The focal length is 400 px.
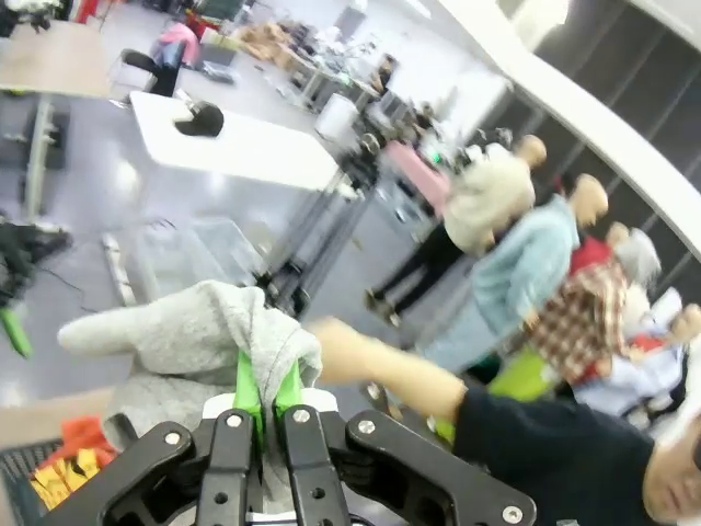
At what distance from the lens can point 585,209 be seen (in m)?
1.606

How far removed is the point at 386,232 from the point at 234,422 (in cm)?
418.4

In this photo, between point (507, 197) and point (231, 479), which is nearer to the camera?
point (231, 479)

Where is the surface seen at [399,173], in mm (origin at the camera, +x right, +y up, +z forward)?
(710, 1414, 5538)

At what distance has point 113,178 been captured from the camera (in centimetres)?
242.3

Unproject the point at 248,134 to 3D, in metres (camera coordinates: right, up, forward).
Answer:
(-0.507, 0.695, 1.877)

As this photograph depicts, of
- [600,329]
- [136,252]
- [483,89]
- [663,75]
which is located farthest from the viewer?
[483,89]

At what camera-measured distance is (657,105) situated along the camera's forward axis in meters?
3.305

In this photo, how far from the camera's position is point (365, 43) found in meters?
5.302

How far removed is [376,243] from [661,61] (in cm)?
409.6

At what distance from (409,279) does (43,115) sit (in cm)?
283.9

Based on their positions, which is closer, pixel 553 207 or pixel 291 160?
pixel 553 207

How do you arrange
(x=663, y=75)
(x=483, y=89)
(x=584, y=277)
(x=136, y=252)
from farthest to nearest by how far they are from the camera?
(x=483, y=89), (x=663, y=75), (x=136, y=252), (x=584, y=277)

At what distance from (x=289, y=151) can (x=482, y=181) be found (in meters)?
1.311

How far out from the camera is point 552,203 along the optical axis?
170.7 centimetres

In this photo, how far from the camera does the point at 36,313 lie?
144.5 cm

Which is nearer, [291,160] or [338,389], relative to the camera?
[291,160]

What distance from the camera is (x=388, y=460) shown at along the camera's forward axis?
91mm

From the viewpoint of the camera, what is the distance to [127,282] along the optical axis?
1869 mm

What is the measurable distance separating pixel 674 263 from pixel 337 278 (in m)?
3.716

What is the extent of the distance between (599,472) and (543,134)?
15.801 ft

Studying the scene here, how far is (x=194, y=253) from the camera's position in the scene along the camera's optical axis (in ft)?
7.377

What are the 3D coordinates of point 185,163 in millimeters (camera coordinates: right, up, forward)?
(-607, 405, 1361)
